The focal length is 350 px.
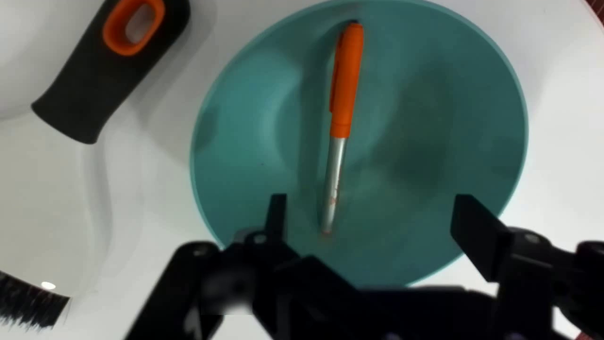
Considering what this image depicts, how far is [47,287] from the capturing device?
251mm

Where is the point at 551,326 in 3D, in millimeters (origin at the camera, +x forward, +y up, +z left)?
(73, -33, -52)

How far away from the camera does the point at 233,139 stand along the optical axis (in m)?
0.214

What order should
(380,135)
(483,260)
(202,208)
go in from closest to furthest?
1. (483,260)
2. (202,208)
3. (380,135)

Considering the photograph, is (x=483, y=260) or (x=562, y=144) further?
(x=562, y=144)

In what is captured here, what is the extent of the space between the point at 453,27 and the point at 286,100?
107mm

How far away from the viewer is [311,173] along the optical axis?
0.832 ft

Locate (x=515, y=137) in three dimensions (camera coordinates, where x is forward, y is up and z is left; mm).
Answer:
(185, 18, -113)

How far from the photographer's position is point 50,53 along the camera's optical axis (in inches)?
7.82

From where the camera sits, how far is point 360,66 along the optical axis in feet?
0.711

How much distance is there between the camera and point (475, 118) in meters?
0.205

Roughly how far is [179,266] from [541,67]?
0.815 feet

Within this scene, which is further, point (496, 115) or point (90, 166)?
point (90, 166)

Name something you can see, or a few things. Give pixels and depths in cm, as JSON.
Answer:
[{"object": "orange-and-silver marker", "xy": [339, 128], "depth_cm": 21.2}, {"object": "round teal bowl", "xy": [453, 118], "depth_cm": 22.1}]

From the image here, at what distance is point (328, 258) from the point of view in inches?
9.27

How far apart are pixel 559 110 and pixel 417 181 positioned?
0.109 meters

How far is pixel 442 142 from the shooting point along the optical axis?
9.13 inches

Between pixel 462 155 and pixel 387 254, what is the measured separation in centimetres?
8.1
